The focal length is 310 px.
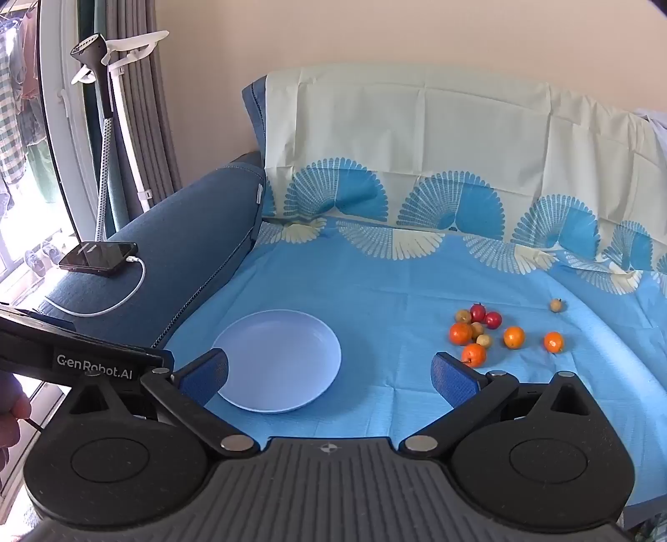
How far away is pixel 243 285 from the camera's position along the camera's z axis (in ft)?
1.982

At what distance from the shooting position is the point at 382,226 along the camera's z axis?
0.756m

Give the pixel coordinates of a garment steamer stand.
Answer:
(106, 117)

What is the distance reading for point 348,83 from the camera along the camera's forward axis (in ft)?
2.106

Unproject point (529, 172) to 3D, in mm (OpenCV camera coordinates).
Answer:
(484, -261, 619)

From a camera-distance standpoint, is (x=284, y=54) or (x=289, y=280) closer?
(x=289, y=280)

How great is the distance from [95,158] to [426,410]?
1130mm

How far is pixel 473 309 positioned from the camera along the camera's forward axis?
51.3cm

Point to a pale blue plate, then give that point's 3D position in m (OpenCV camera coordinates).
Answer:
(278,361), at (-0.079, 0.123, 0.459)

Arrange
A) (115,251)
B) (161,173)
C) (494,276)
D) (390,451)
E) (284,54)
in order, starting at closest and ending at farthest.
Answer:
(390,451) < (115,251) < (494,276) < (284,54) < (161,173)

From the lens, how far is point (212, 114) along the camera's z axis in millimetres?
916

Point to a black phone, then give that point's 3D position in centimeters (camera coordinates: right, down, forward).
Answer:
(99,259), at (-37.0, -3.3, 40.0)

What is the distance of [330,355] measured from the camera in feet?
1.498

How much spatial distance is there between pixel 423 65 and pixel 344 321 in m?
0.610

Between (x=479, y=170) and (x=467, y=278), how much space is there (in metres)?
0.270

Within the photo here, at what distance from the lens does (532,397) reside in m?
0.075

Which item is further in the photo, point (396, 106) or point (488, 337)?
point (396, 106)

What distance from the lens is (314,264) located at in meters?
0.671

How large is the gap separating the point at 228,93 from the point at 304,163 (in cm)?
44.2

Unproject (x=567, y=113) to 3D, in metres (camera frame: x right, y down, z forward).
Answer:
(0.583, -0.411, 0.520)
